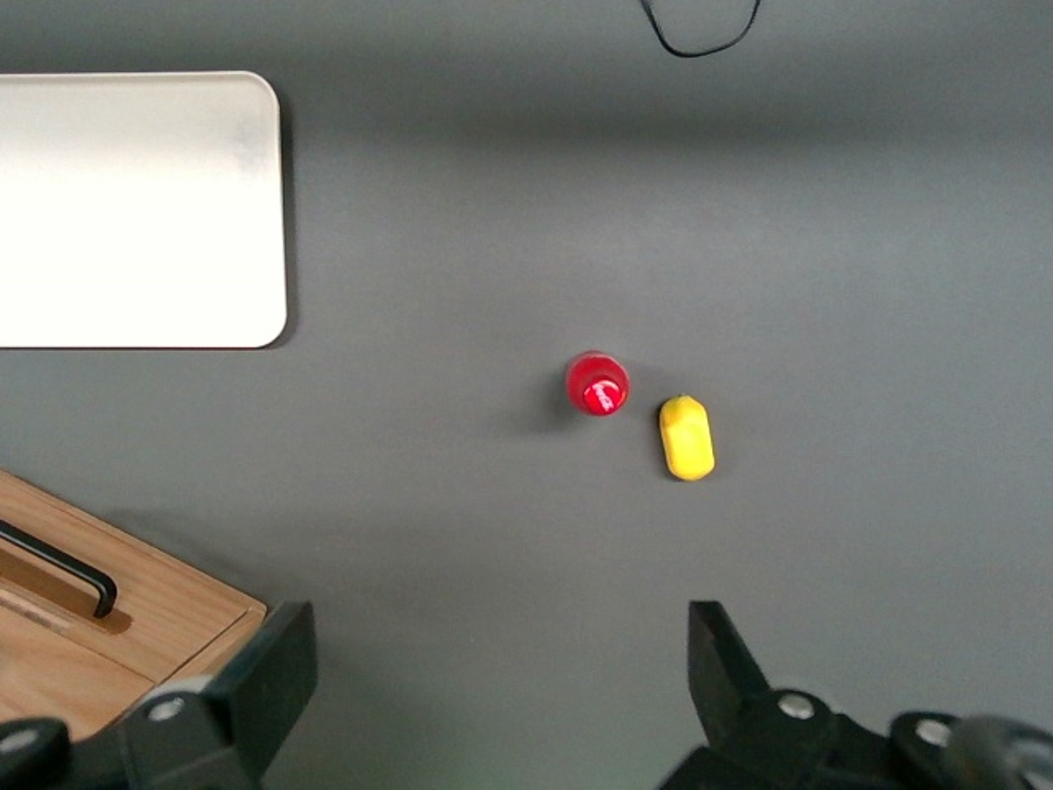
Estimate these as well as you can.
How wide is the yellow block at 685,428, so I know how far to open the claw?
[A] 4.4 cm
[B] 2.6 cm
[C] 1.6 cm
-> [A] 4.4 cm
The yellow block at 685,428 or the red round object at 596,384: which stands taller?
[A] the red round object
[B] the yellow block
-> [A] the red round object
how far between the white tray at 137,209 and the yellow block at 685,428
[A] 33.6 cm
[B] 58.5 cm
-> [B] 58.5 cm
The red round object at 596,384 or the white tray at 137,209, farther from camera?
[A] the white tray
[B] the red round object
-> [A] the white tray
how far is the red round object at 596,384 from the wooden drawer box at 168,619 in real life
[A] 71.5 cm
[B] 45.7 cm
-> [B] 45.7 cm
